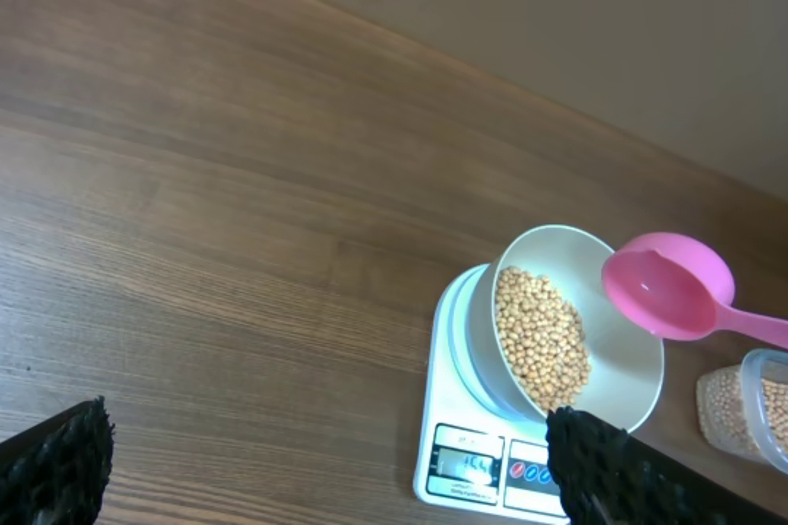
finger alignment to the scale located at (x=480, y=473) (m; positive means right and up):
+0.115, -0.253
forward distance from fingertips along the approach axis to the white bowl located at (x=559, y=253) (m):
0.308
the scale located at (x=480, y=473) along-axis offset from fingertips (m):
0.201
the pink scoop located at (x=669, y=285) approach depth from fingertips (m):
0.194
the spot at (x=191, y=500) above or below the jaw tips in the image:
below
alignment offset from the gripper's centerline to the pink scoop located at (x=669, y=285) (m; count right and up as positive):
+0.211, -0.073
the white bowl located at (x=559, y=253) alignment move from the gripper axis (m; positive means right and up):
+0.192, -0.102
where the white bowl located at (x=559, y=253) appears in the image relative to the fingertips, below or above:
above
